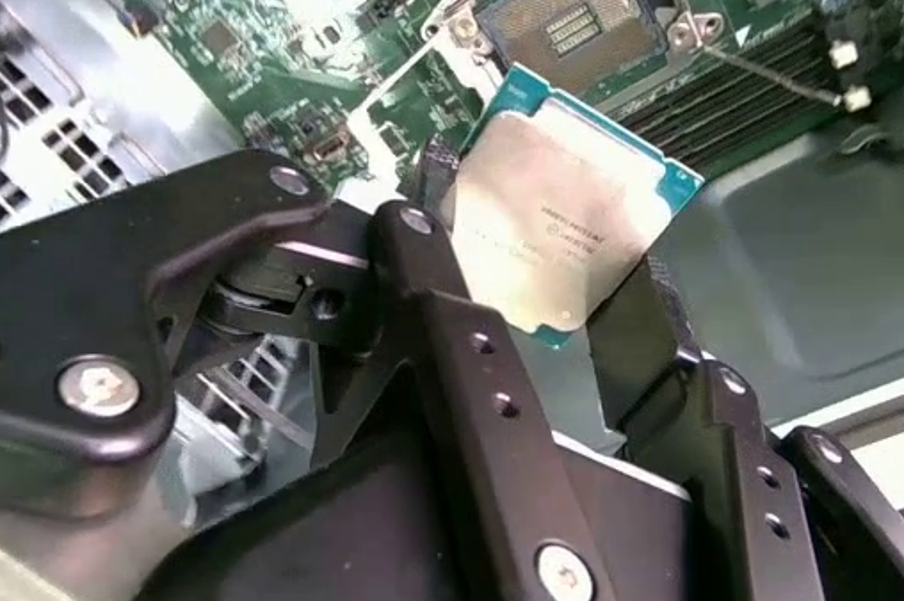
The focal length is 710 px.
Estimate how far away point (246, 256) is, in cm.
9.7
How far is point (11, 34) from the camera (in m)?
0.30
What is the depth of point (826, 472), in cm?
11.0
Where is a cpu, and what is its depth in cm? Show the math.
Location: (573, 217)
Edges: (464, 160), (632, 266)
Size in pixels = sqrt((632 - 464)^2 + (266 - 160)^2) = 199 px
Real size: about 4.3 cm
Depth = focal length * real size / size in pixels = 710 * 4.3 / 199 = 15.3 cm
